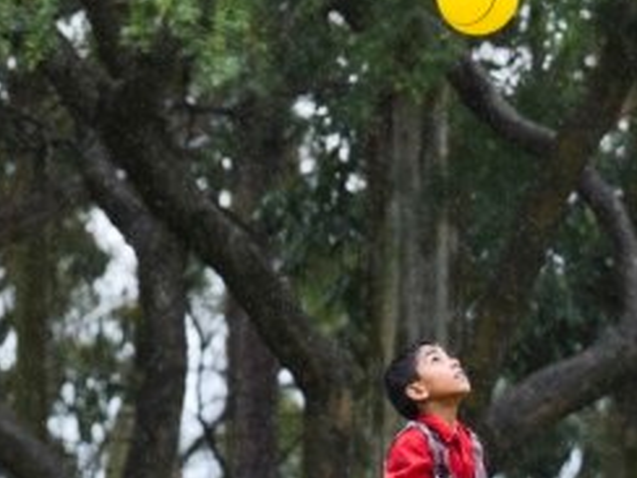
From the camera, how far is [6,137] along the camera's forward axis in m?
55.5

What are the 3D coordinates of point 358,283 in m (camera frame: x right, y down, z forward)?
(0.23, 0.26, 54.13)

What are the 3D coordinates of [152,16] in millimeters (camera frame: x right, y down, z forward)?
(-710, -950, 40191)

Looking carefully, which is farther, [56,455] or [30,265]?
[30,265]

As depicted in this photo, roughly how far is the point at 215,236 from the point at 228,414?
2605 centimetres

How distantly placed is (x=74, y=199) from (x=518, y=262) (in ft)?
51.9

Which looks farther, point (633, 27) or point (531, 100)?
point (531, 100)

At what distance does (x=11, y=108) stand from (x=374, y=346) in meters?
4.65

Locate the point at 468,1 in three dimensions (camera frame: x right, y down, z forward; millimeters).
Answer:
(593, -939, 37115)

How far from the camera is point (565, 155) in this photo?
43.7 meters

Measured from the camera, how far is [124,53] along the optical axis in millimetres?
42000

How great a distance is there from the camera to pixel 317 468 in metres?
45.1

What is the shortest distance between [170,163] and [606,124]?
204cm

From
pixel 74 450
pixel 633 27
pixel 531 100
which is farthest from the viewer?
pixel 74 450

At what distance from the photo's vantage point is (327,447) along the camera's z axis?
4469 centimetres

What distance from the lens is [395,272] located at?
149 feet

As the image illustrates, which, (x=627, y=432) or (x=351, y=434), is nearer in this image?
(x=351, y=434)

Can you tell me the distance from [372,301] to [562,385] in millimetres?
1045

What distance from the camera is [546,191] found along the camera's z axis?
44.0 m

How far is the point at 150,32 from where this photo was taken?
3991 cm

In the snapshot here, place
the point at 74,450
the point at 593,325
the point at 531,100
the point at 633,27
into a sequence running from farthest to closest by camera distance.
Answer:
the point at 74,450 → the point at 593,325 → the point at 531,100 → the point at 633,27

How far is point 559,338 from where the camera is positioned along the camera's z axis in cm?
5871

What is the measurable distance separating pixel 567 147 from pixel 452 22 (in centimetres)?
621
